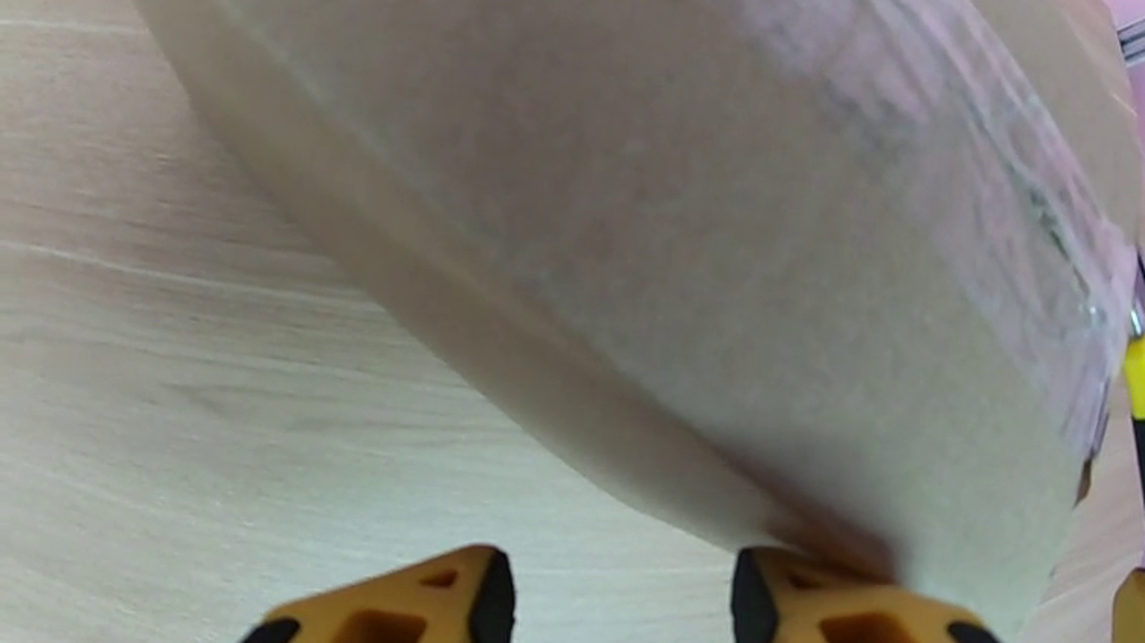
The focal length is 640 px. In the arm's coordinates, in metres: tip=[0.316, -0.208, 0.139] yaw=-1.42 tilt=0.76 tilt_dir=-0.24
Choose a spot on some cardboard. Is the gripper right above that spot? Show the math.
Cardboard: at (466, 35)
Spot straight below the gripper: (491, 470)
Error right in the image ≈ -0.032 m
Error up in the image ≈ 0.060 m
Image right, in the arm's axes = (cos(yaw), sin(yaw)) = (cos(-1.42), sin(-1.42)) = (0.150, -0.989)
Image up, in the arm's axes = (-sin(yaw), cos(yaw)) = (0.989, 0.150)
Move = error right · image right + error up · image up = -0.032 · (0.150, -0.989) + 0.060 · (0.989, 0.150) = (0.055, 0.041) m
New position = tip + move = (0.316, -0.208) + (0.055, 0.041) = (0.371, -0.167) m
Distance to move = √(0.055² + 0.041²) = 0.069 m
Lined up (within 0.02 m)? 0.069 ≥ 0.02, so no
